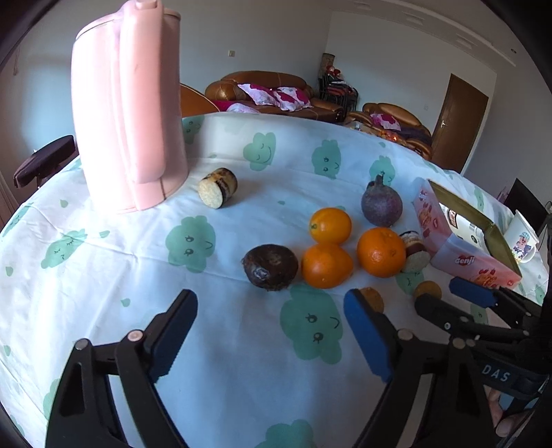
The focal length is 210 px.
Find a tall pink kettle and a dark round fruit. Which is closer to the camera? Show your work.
Tall pink kettle: at (129, 113), depth ≈ 9.7 cm
Dark round fruit: at (270, 267), depth ≈ 13.7 cm
Comparison: 9.7 < 13.7
Answer: tall pink kettle
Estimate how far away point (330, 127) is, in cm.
28.6
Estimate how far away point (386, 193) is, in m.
0.20
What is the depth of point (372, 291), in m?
0.14
